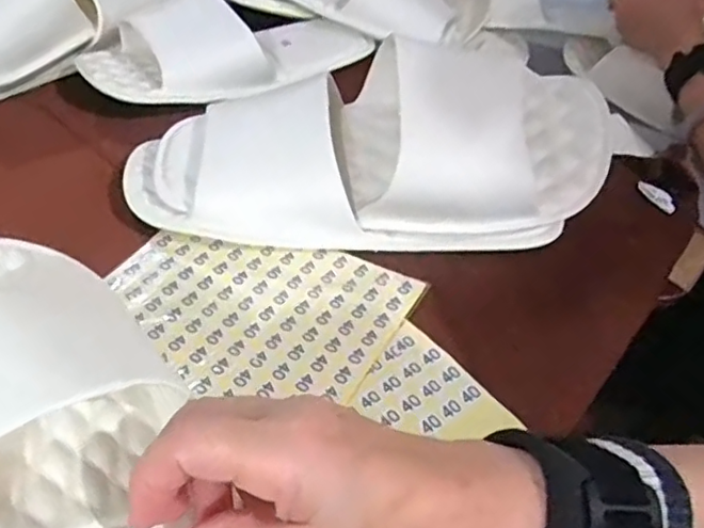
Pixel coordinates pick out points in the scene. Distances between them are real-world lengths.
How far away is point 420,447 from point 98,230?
0.257m

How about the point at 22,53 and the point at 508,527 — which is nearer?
the point at 508,527

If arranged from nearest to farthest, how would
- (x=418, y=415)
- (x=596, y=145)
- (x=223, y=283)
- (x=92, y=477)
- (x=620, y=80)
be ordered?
(x=92, y=477)
(x=418, y=415)
(x=223, y=283)
(x=596, y=145)
(x=620, y=80)

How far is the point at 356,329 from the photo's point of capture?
351mm

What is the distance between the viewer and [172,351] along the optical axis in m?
0.334

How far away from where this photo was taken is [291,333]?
348 mm

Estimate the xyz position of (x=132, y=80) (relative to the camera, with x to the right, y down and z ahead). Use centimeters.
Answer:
(-16.0, -13.4, 47.7)

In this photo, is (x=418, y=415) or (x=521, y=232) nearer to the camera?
(x=418, y=415)

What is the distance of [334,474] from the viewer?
0.701ft

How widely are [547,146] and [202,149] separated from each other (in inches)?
8.29

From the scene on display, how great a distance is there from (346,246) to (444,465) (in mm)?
184

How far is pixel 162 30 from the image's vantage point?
1.563ft

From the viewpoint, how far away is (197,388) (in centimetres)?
31.8

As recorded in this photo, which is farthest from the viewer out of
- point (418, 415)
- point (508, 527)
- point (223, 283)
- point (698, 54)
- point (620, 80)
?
point (620, 80)

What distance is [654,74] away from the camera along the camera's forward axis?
2.349ft

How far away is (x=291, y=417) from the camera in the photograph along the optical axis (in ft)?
0.725

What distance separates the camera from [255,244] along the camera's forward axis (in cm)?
39.1

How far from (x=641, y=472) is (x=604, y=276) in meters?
0.164

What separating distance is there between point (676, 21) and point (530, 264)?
0.455m

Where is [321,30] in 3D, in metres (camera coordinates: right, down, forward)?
(-0.026, -0.198, 0.564)

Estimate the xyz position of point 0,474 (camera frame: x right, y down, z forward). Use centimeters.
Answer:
(-13.3, 8.0, 24.0)

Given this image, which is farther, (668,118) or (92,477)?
(668,118)

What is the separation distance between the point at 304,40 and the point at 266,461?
42.6cm
